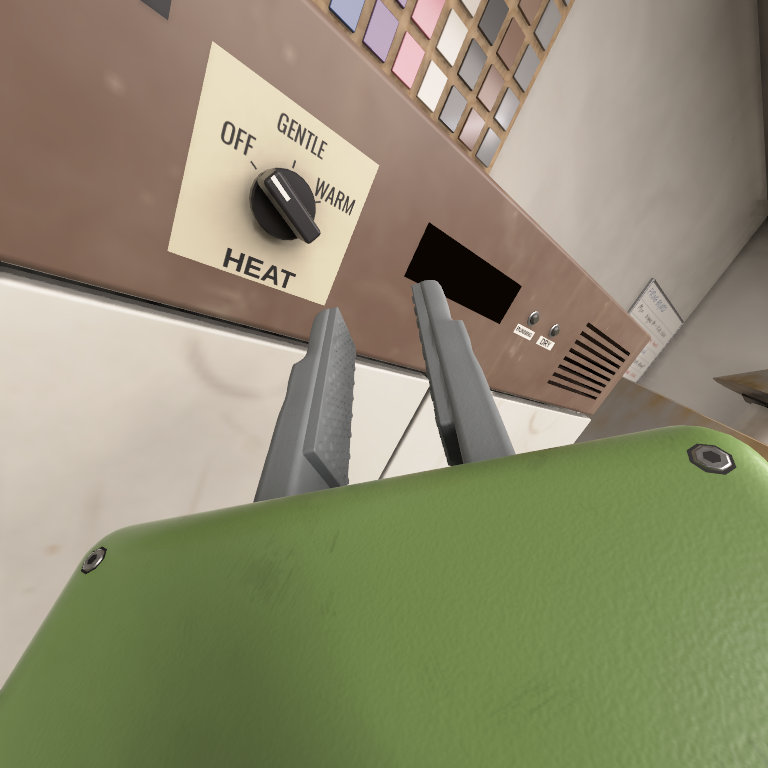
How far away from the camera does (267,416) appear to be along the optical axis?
23.8 cm

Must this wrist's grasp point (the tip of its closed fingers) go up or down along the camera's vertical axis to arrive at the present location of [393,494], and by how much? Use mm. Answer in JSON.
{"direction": "down", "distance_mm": 53}

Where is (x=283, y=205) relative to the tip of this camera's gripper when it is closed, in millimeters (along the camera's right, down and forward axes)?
(-47, -49, 11)

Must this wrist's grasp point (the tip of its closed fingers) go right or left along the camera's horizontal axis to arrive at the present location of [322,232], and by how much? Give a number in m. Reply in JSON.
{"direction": "left", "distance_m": 0.036}

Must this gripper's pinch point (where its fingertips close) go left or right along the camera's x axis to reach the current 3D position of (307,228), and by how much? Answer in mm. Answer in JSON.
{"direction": "left", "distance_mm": 38}

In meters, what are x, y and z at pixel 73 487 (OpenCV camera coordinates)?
(-0.192, 0.064, 0.197)

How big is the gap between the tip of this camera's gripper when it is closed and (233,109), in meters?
0.114

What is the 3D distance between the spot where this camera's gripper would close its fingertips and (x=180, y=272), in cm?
11.3

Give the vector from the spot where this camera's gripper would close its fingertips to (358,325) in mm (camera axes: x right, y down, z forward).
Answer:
(-18, -8, 97)

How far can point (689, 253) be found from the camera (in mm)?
1709

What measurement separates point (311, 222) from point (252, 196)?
32 mm

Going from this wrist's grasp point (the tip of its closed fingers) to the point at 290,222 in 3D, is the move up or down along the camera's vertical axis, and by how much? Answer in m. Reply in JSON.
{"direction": "up", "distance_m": 0.045}

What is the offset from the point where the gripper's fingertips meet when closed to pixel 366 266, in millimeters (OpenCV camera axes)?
(-11, -44, 76)

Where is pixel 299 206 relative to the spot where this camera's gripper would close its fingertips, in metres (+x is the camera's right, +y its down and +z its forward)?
(-0.040, -0.051, 0.014)

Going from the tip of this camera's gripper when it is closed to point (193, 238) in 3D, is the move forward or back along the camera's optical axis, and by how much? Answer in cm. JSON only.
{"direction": "forward", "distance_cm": 2.2}

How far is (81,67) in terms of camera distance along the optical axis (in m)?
0.122

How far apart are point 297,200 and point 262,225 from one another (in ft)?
0.089

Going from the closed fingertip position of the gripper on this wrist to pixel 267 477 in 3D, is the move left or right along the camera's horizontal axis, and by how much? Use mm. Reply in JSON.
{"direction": "left", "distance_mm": 25}

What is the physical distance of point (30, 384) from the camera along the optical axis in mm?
161

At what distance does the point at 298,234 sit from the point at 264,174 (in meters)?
0.029
